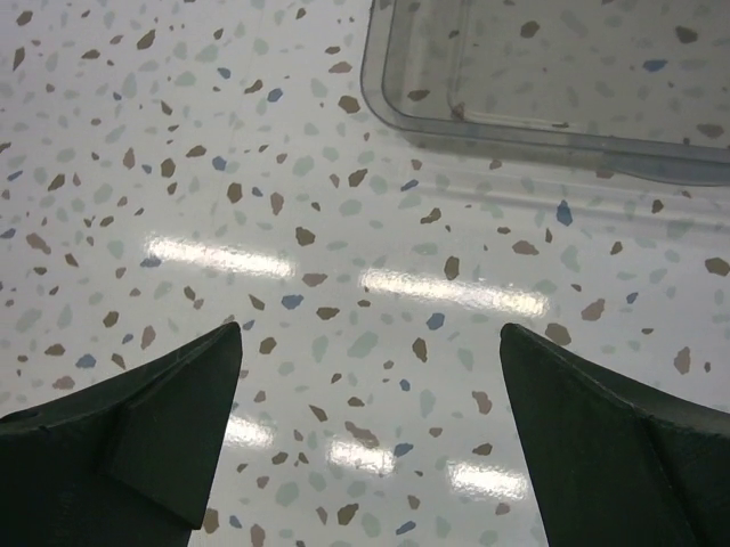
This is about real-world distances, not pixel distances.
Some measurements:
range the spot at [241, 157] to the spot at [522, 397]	35 cm.
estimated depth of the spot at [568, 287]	36 cm.
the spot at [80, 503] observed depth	7 cm.
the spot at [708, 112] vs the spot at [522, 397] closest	The spot at [522, 397].
